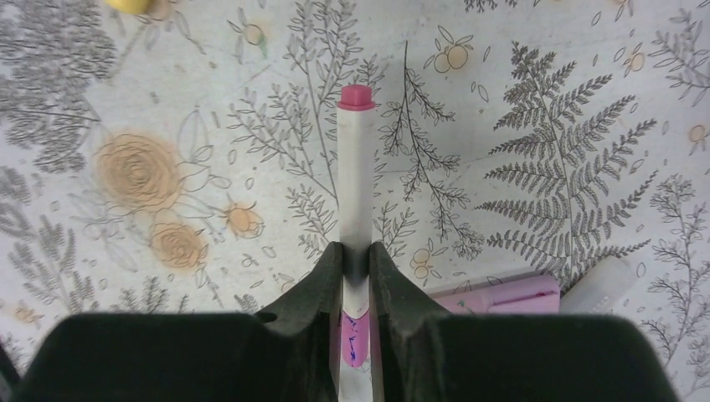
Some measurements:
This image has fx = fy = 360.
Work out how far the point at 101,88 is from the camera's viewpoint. 0.163 m
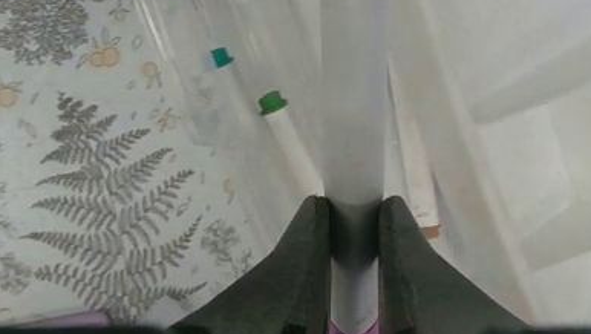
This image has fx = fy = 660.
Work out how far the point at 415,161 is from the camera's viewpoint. 0.307 m
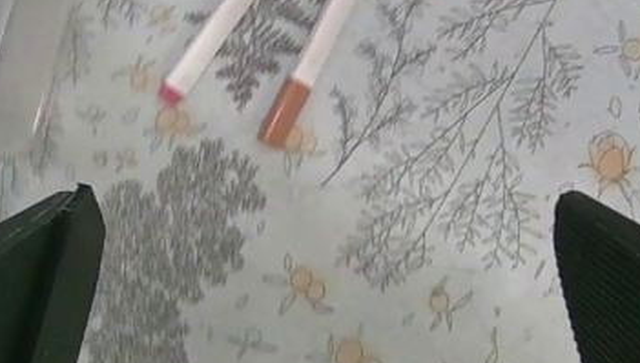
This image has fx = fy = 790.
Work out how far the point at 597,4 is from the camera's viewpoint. 0.326 m
